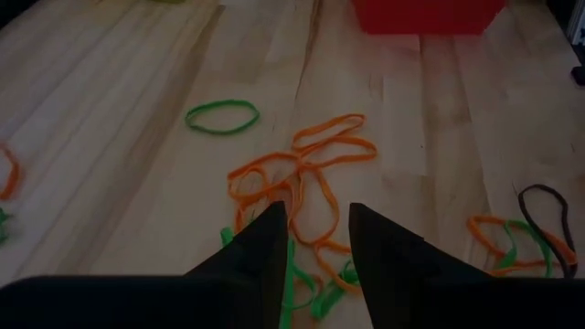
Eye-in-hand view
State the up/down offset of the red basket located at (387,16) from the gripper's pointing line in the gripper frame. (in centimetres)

Up 10.6 cm.

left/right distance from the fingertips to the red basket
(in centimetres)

Right 10.3 cm.

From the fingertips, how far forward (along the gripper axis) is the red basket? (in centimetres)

Around 31.0 cm.

